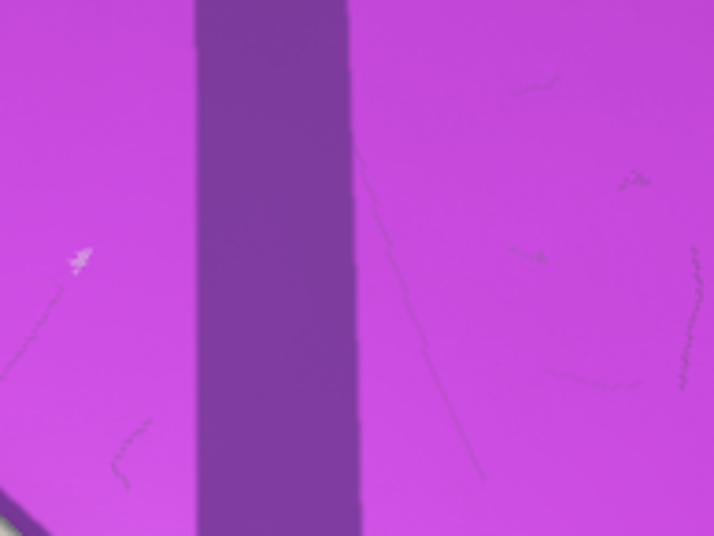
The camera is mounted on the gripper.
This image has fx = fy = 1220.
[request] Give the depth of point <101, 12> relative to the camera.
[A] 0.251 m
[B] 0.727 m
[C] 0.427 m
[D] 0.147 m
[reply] [D]
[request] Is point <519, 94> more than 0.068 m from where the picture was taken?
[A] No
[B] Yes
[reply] [B]
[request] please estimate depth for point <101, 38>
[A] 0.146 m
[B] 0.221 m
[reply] [A]
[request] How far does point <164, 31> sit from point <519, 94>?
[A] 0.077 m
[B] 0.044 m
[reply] [B]
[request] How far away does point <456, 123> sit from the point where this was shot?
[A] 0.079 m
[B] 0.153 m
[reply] [B]
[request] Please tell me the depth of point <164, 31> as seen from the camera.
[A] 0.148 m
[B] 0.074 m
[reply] [A]
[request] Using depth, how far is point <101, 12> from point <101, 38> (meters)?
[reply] 0.003 m
